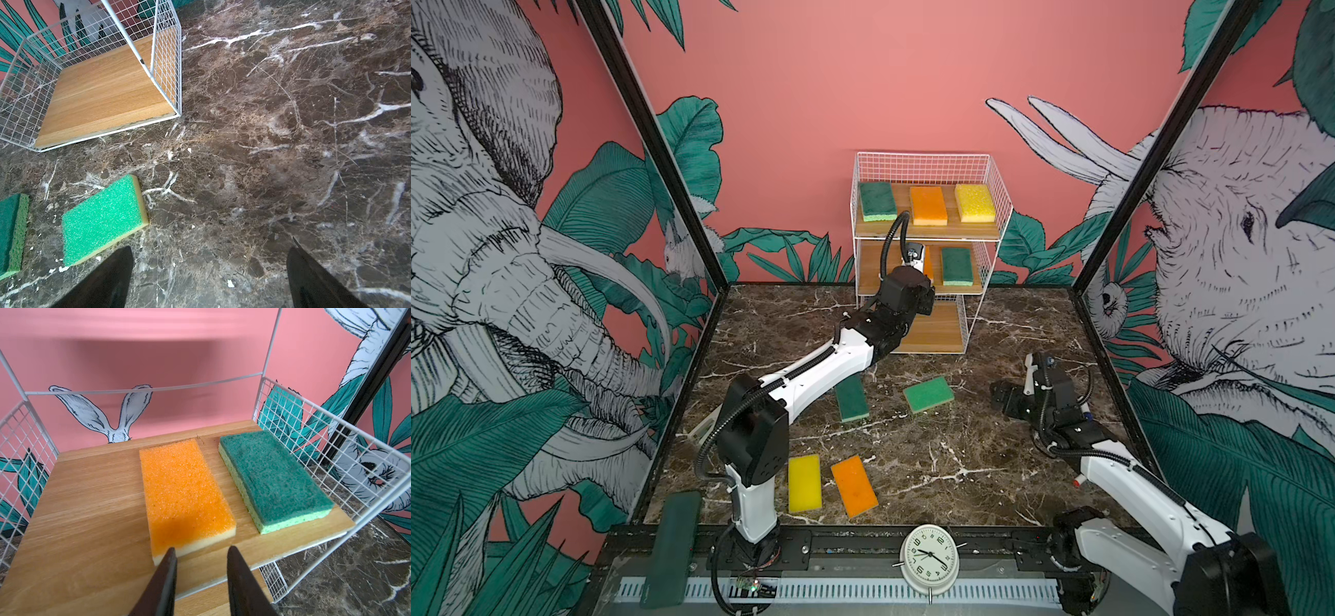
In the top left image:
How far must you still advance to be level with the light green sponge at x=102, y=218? Approx. 11.2 cm.
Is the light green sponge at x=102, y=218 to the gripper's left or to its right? Left, as far as I can tell.
